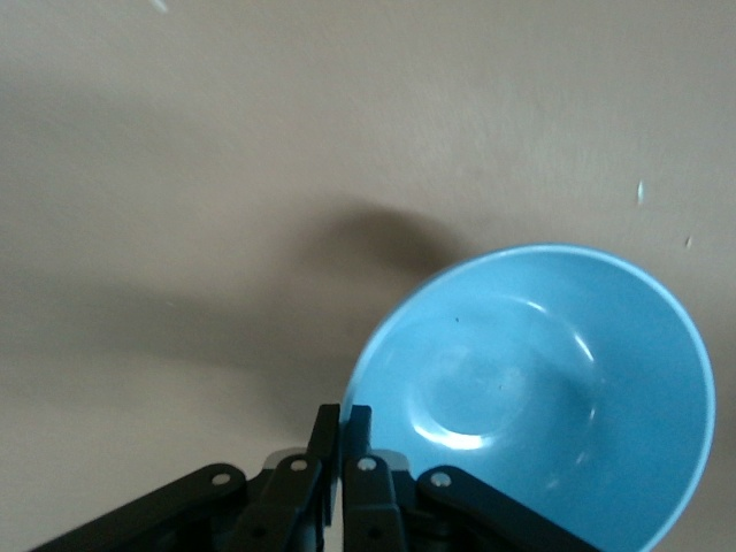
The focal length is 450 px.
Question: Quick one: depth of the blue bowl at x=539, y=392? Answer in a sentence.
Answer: I'd say 19.3 centimeters.

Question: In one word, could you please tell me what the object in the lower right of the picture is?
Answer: Bowl

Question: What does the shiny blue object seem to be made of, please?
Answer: Smooth, glossy plastic

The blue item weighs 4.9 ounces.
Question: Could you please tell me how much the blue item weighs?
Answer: The blue item weighs 4.9 ounces.

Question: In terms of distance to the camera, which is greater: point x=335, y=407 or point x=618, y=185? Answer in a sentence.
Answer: Point x=618, y=185 is further away.

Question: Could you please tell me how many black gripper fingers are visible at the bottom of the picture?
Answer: There are two black gripper fingers visible.

